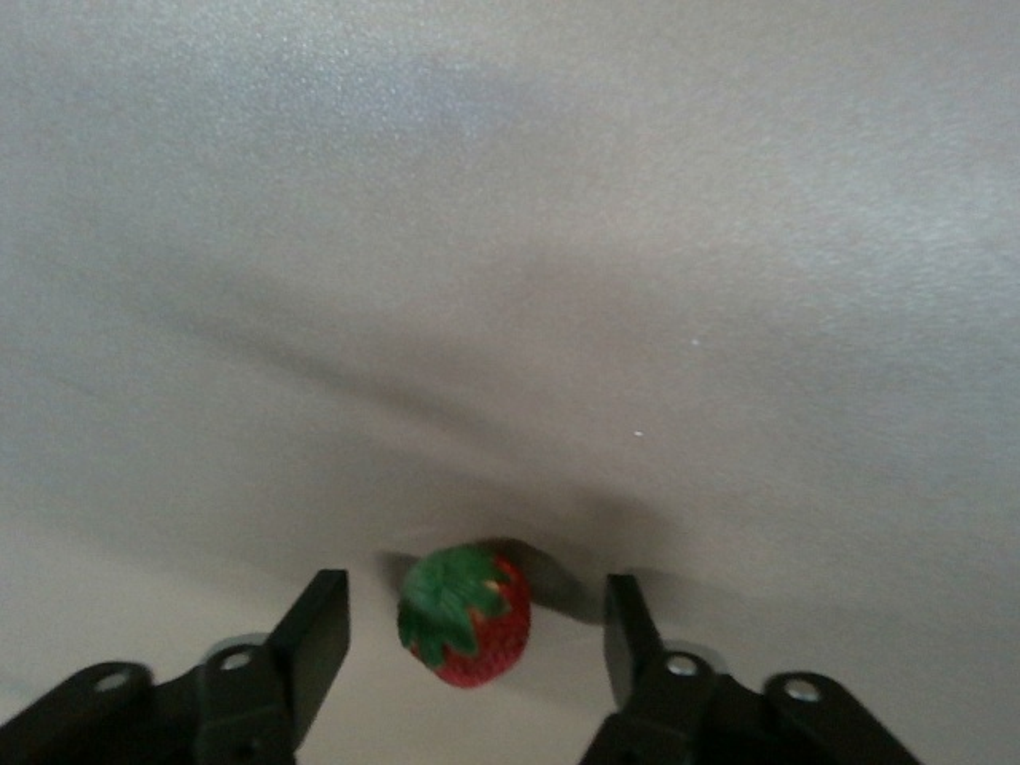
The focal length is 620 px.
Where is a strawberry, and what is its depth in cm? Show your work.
Pixel: (466, 598)
Edge pixels: (464, 545), (464, 687)
Span in pixels = 687 - 545 = 142 px
Physical span ~ 3.3 cm
Distance from the camera = focal length * physical span / span in pixels = 620 * 3.3 / 142 = 14.4 cm
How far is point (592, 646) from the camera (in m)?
0.158
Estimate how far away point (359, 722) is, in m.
0.179
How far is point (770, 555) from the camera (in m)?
0.142
